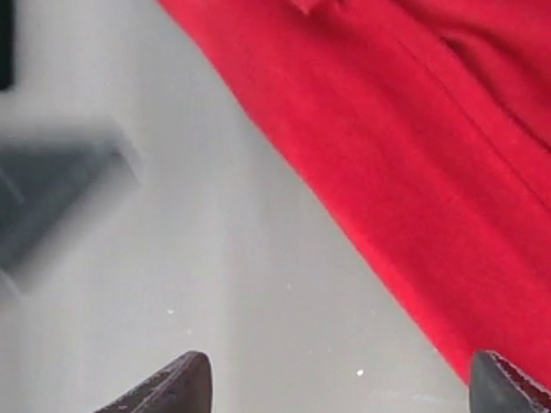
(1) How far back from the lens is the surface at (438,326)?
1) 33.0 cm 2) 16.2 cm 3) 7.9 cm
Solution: 1
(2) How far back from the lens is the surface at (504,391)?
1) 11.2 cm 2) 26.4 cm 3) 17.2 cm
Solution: 1
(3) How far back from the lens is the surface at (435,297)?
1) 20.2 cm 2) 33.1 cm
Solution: 2
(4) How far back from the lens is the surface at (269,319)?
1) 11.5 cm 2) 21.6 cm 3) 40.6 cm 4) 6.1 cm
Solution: 3
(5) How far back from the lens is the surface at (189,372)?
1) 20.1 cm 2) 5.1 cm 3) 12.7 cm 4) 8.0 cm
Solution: 3
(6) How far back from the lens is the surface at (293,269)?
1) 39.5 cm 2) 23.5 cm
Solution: 1
